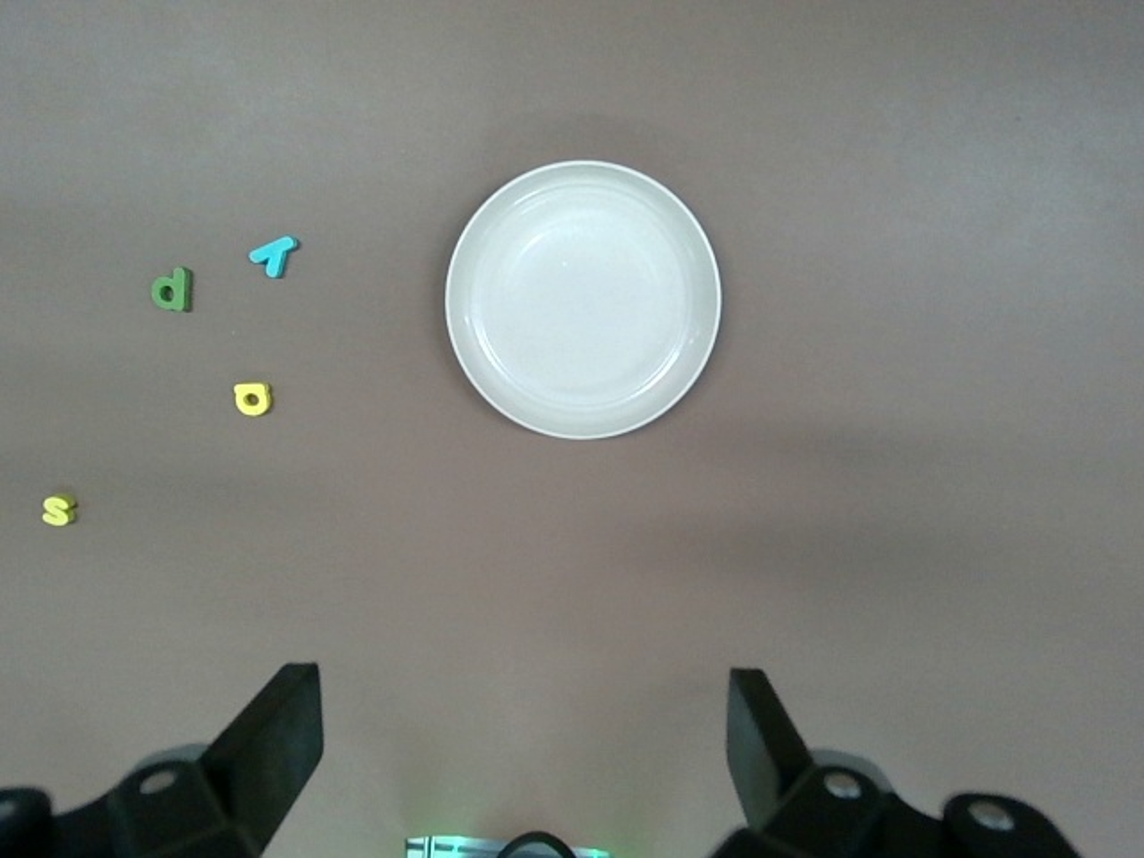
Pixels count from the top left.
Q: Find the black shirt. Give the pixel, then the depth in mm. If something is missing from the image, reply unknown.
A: unknown
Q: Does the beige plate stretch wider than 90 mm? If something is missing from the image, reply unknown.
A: yep
